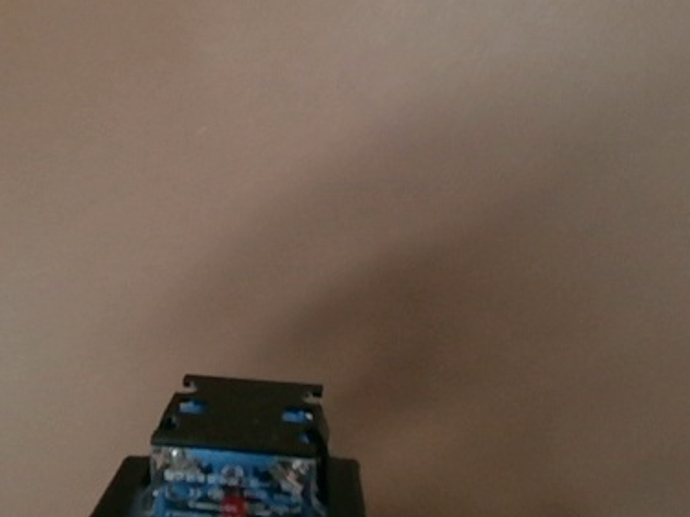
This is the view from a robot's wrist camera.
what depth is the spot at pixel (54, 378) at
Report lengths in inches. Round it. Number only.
18

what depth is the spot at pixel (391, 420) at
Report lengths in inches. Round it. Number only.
17

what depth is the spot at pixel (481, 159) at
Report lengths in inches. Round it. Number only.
15

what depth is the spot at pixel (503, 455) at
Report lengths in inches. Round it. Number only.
17

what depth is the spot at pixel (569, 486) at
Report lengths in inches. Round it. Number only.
17

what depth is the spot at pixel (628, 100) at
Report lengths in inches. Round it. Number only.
15

